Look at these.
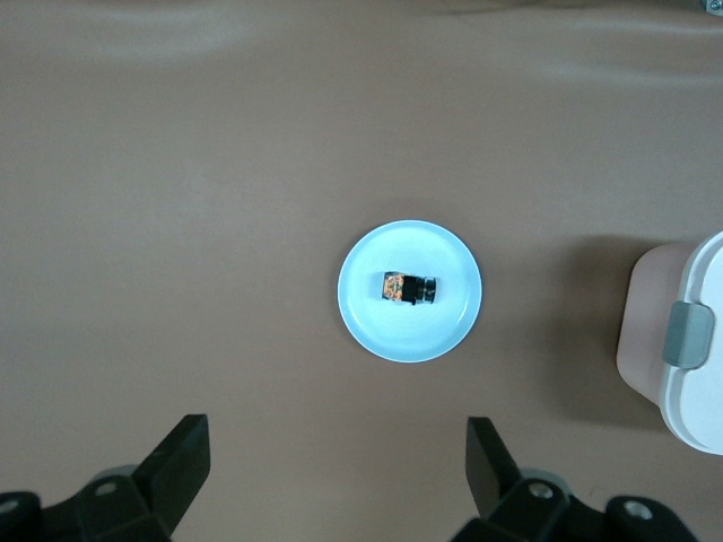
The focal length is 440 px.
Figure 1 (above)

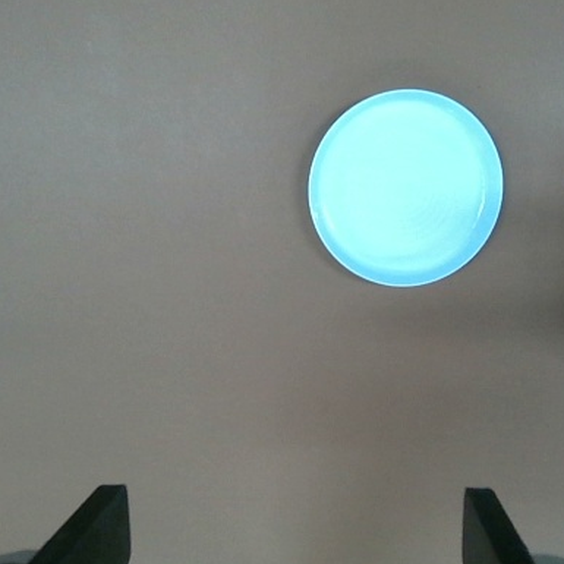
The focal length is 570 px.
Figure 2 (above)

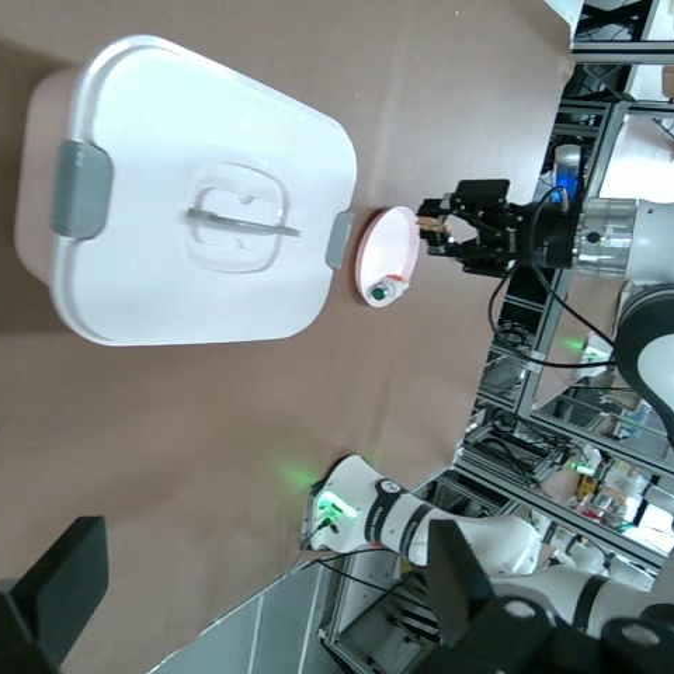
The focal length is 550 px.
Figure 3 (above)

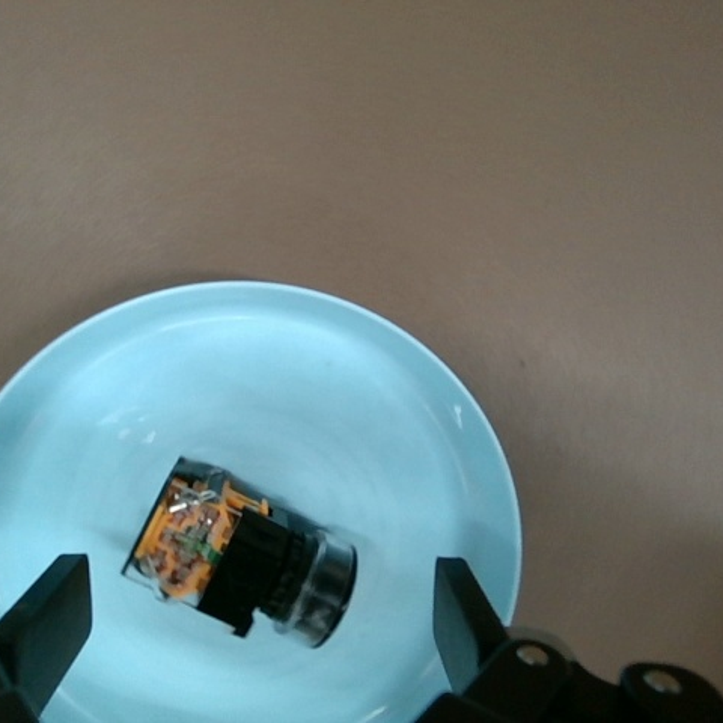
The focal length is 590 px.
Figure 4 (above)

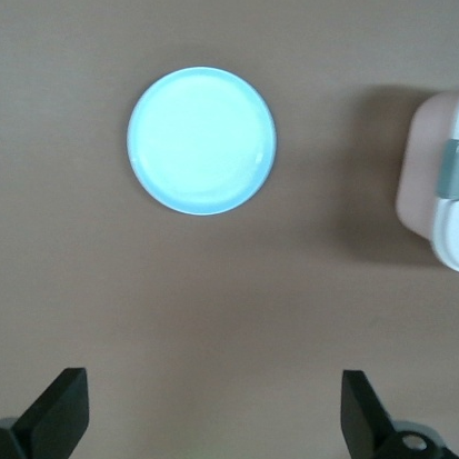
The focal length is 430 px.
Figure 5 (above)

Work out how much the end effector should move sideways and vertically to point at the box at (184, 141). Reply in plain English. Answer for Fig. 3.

To center the box at (184, 141) on the tool axis, the gripper moves 0.082 meters to the left and 0.197 meters up.

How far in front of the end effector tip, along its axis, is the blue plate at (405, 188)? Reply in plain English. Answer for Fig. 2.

Along the tool axis, the blue plate at (405, 188) sits beyond the tool tip by 0.408 meters.

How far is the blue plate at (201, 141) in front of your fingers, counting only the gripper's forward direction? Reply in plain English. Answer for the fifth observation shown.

Projected onto the approach axis, the distance from the fingertips to the blue plate at (201, 141) comes to 0.415 meters.

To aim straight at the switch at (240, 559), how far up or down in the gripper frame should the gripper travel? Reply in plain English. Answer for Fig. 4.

The up/down move of the end effector in its own frame that lines it up with the switch at (240, 559) is 0.004 meters up.

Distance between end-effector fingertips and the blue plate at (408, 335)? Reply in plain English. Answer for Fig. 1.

Measured at the fingertips, my distance to the blue plate at (408, 335) is 0.430 meters.

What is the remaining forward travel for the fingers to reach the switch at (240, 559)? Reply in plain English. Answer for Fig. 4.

Moving straight along its axis, the tool tip reaches the level of the switch at (240, 559) after 0.011 meters.

